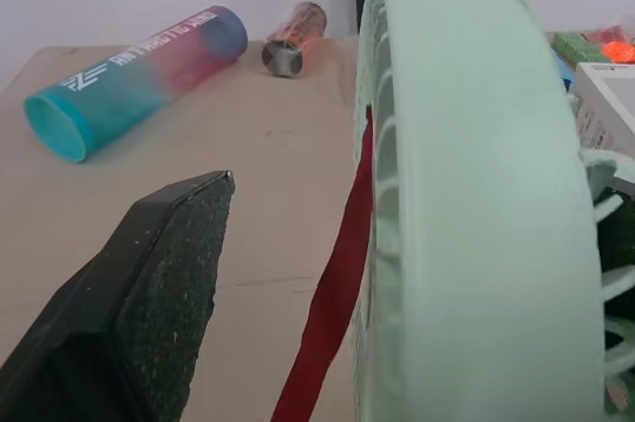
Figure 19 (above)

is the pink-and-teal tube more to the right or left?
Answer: Left.
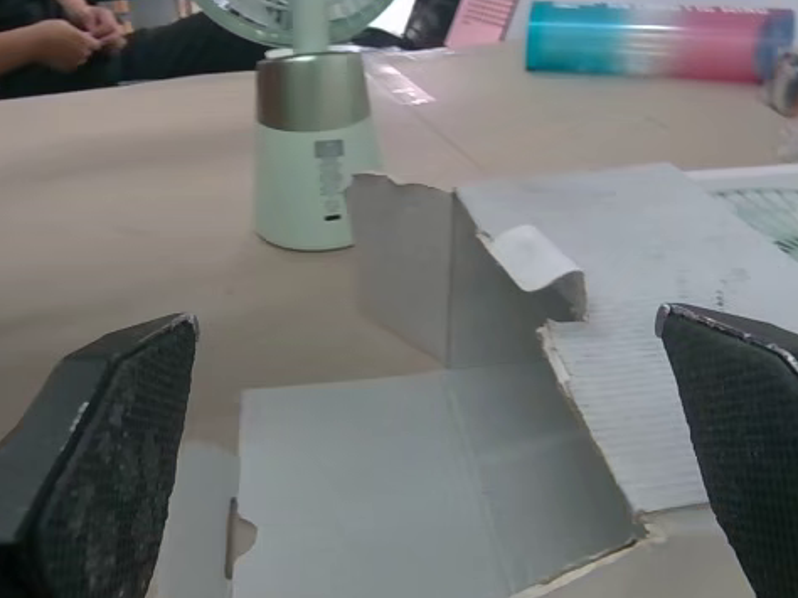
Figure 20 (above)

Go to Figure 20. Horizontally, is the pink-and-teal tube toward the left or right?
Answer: Right.
